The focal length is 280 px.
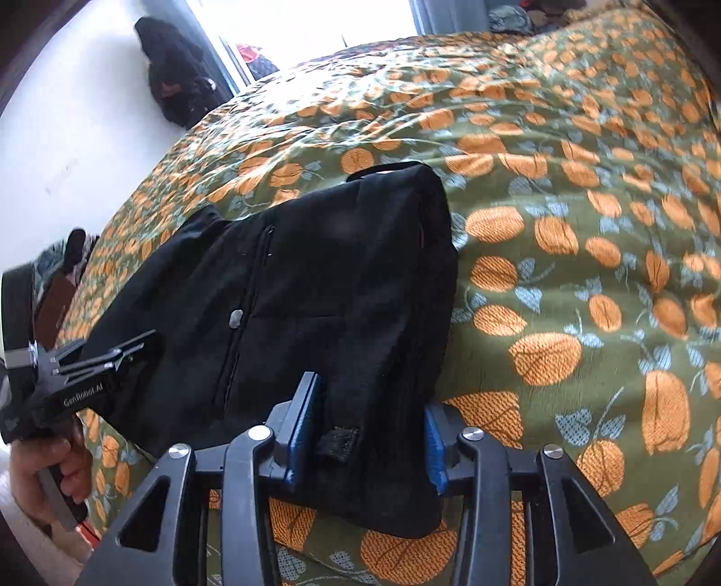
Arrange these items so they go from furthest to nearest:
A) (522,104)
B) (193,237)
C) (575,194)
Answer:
(522,104)
(193,237)
(575,194)

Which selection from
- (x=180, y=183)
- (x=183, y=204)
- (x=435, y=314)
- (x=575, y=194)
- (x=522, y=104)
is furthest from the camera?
(x=180, y=183)

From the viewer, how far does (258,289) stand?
0.492ft

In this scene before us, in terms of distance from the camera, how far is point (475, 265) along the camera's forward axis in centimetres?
16.7

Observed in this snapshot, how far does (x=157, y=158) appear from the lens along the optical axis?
1.591m

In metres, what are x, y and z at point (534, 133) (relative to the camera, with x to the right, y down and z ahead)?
(0.191, -0.198, 0.221)

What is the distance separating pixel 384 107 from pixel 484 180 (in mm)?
301

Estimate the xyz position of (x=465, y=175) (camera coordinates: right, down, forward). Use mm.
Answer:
(86, -115, 206)

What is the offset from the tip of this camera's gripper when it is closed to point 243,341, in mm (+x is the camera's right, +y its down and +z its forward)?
(-67, -19, 12)

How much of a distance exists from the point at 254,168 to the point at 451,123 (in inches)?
10.30

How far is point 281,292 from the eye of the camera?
14.0 centimetres

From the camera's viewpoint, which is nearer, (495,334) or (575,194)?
(495,334)

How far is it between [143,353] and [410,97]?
514 millimetres

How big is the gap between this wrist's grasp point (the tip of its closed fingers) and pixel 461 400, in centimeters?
4.9

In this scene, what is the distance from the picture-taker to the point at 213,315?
16.4cm

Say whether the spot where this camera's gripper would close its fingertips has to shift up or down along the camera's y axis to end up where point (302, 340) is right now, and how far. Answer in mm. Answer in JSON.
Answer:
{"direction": "up", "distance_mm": 22}

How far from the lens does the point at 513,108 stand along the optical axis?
0.256 meters

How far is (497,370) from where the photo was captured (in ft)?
0.427

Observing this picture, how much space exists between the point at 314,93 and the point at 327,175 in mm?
451

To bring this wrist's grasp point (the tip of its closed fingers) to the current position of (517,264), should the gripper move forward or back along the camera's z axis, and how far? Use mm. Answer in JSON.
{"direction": "forward", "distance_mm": 29}

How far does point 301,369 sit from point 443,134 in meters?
0.287

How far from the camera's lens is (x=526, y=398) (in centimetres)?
11.6

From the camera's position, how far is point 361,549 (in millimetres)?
94

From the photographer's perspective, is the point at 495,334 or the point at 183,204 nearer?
the point at 495,334

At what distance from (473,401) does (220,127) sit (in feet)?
3.126

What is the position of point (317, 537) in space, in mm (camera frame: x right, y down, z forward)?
(-23, 111, 100)
